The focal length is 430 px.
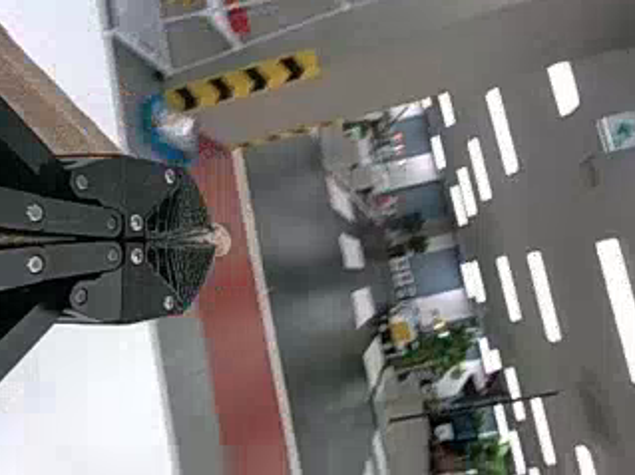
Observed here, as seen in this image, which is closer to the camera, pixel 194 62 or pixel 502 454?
pixel 194 62

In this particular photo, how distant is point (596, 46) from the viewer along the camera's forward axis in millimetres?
2356

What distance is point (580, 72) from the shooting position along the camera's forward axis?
332.6 cm

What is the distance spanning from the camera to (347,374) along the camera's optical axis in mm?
5121

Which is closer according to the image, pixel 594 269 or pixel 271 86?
pixel 271 86

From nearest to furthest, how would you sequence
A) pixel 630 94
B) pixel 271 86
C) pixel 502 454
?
pixel 271 86 → pixel 630 94 → pixel 502 454

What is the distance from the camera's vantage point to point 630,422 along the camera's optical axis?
382.1 centimetres

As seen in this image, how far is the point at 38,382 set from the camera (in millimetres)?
331

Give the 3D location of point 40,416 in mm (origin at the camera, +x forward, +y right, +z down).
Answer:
(325, -196, 128)

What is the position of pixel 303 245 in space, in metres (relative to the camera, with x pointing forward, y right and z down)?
(4.539, -0.134, 0.083)

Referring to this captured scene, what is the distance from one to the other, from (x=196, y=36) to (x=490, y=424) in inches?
515.05

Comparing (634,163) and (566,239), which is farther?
(566,239)

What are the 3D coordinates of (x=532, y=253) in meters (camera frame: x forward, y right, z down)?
(5.830, 3.031, 0.225)

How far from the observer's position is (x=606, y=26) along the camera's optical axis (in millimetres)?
2156

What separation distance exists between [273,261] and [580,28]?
252.7cm

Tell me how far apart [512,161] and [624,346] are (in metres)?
3.06

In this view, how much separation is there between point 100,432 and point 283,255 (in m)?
3.41

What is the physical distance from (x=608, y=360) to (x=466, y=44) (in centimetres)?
363.4

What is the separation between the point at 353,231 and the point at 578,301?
15.252 feet

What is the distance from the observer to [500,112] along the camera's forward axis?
597.2 centimetres

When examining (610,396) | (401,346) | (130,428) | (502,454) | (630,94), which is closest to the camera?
(130,428)

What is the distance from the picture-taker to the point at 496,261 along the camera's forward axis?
863.3 cm

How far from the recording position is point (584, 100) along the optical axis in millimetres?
3351
